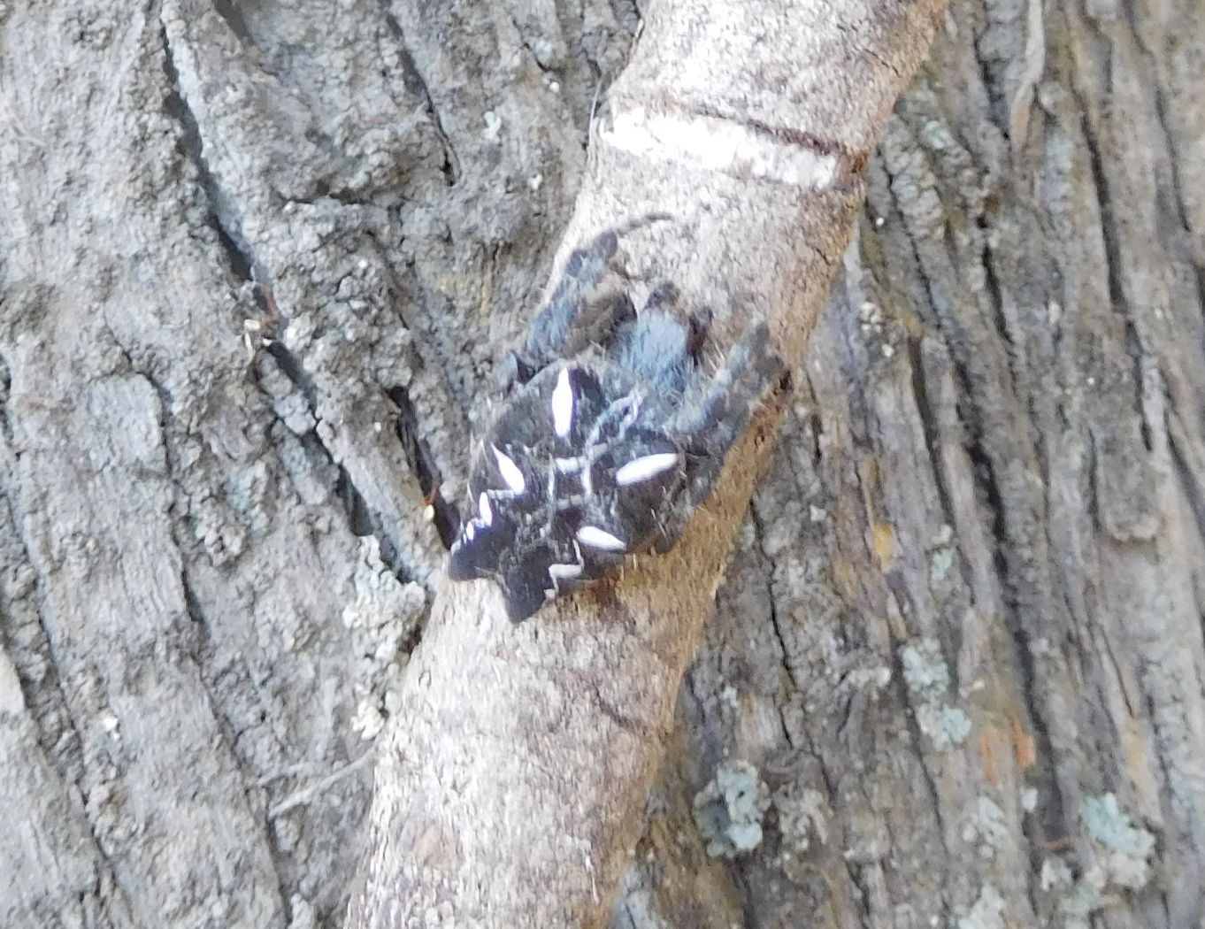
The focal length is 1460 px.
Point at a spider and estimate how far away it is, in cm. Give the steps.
Pixel: (602, 433)
Endpoints: (508, 611), (702, 311)
Size in the image = sqrt((702 - 508)**2 + (611 - 311)**2) = 357 px
Actual size ~ 1.9 cm
Depth = focal length * actual size / size in the image = 1460 * 1.9 / 357 = 7.8 cm
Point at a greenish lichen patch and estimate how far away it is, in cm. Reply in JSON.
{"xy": [932, 694], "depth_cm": 11.4}
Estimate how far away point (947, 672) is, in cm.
11.5
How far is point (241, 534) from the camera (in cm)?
10.4
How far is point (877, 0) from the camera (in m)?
0.077
